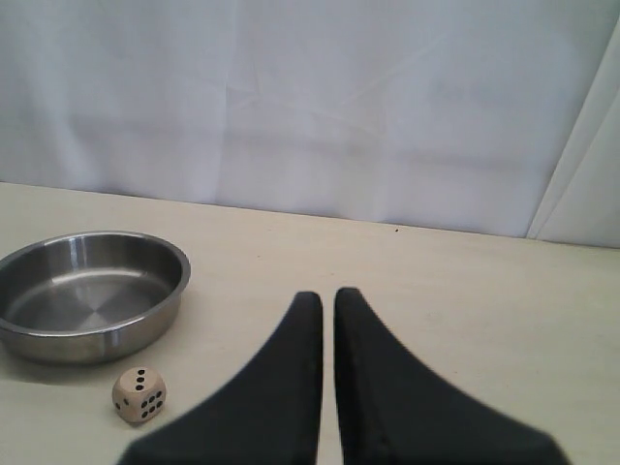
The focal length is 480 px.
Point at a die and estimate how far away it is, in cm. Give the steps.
Location: (139, 395)
Endpoints: (114, 406), (163, 382)
Apparent span = √((163 − 114)² + (406 − 382)²) = 55 px
Real span ≈ 3.9 cm
Depth = focal length × real span ÷ apparent span = 480 × 3.9 ÷ 55 = 34.0 cm
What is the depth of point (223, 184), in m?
0.707
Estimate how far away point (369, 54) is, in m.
0.614
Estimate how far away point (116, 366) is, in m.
0.406
